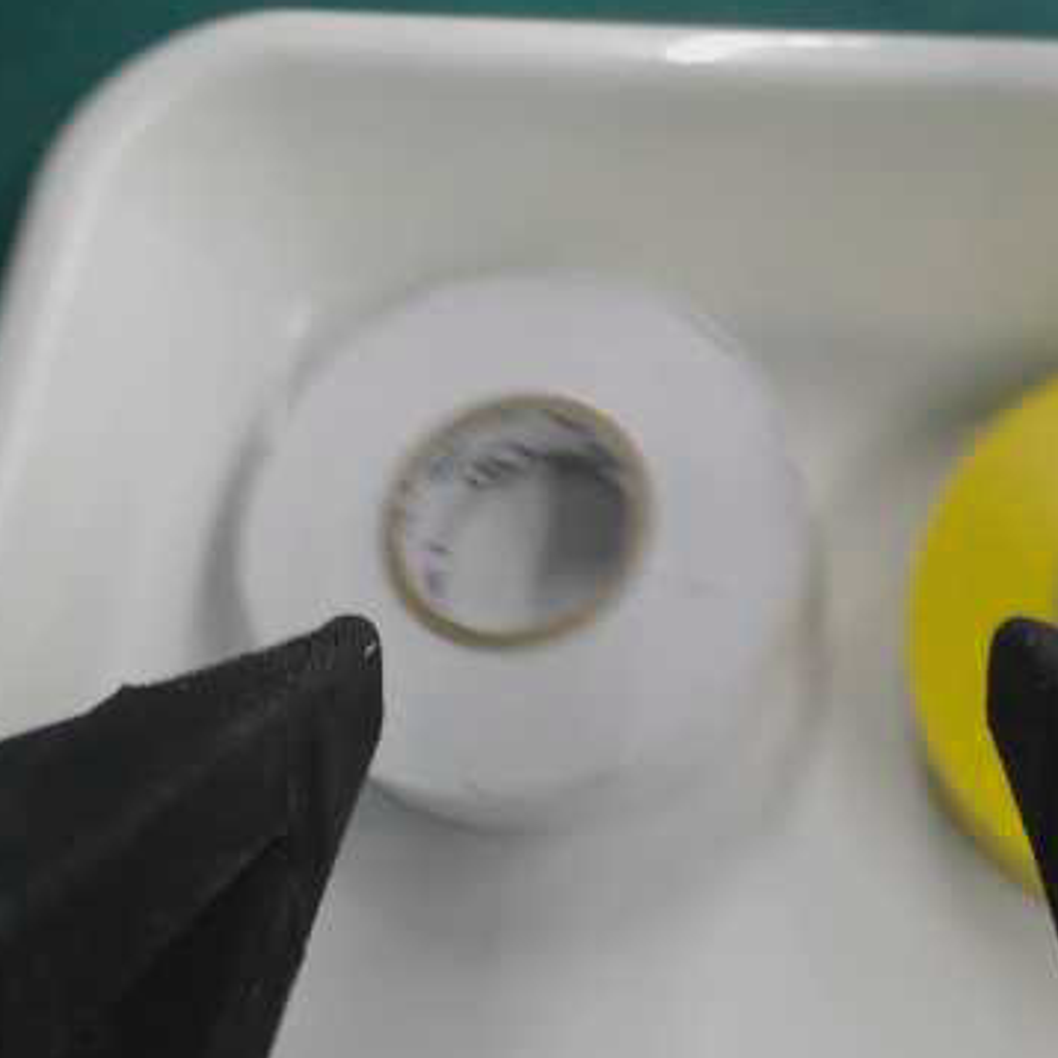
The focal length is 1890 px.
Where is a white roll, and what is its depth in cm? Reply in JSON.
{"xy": [534, 472], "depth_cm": 26.1}
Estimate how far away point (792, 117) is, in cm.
23.2
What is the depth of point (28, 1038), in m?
0.096
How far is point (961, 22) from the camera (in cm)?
27.9
